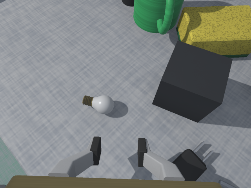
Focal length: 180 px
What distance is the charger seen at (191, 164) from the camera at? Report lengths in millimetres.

190 millimeters.

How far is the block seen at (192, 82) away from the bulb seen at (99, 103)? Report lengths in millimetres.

104 millimeters.

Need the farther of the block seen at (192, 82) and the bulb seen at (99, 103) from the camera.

The bulb.

